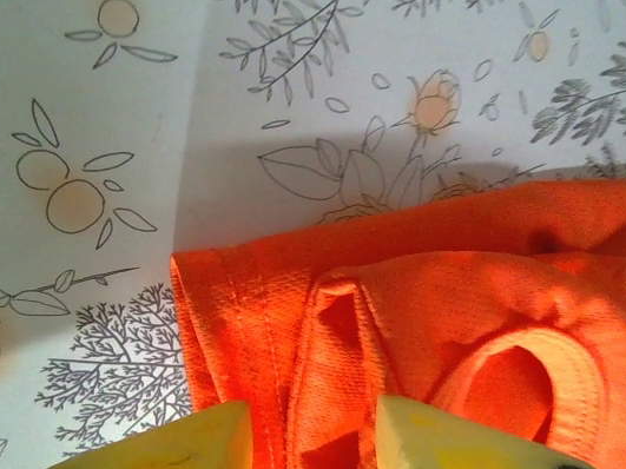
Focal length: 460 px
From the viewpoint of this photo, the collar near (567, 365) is 12.5 centimeters away.
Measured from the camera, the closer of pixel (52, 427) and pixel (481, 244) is pixel (52, 427).
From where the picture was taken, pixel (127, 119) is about 10.5 centimeters away.
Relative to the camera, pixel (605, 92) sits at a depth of 17.9 centimeters.
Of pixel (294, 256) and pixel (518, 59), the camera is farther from pixel (518, 59).
